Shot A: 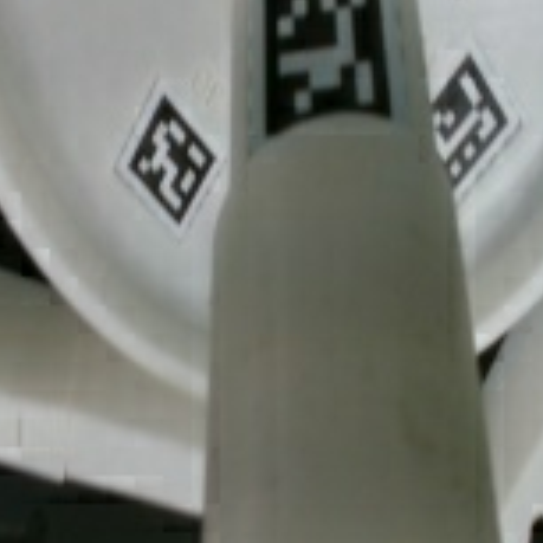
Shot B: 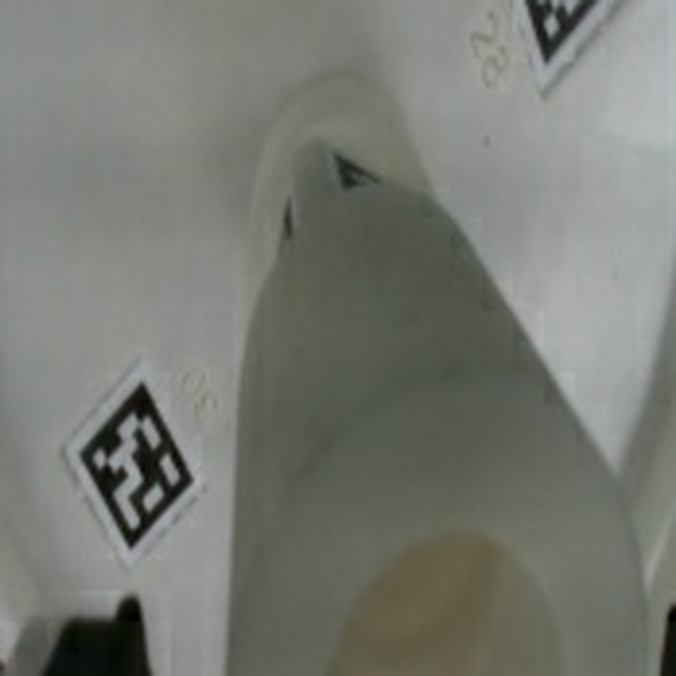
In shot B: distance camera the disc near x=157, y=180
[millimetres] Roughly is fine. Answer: 139 mm.
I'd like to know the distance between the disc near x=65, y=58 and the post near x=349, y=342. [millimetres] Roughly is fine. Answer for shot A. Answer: 116 mm.
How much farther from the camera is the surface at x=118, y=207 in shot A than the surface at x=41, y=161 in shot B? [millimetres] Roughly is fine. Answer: 41 mm.
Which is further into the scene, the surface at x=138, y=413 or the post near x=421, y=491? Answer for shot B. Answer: The surface at x=138, y=413.
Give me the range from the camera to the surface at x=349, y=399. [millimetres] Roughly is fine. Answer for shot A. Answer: 69 mm.
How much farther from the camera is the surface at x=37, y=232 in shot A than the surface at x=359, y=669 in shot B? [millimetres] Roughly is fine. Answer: 99 mm.
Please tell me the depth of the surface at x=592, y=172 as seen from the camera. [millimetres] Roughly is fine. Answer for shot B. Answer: 146 mm.
